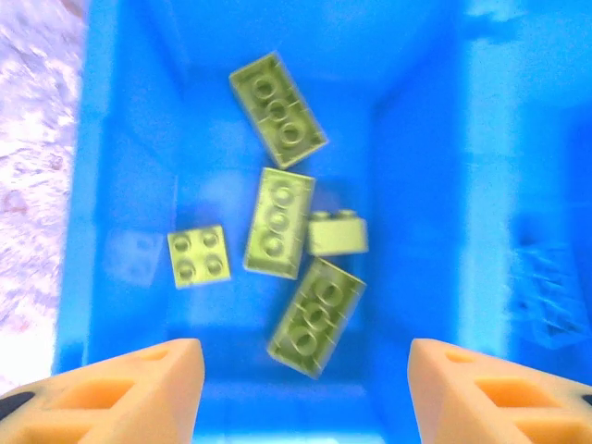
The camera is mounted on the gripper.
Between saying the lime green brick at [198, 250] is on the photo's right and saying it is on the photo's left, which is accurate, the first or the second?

The second

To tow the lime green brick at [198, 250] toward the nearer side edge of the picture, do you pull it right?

No

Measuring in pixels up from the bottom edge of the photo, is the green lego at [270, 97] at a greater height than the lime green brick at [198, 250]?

Yes

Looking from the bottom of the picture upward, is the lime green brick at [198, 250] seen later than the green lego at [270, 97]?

No

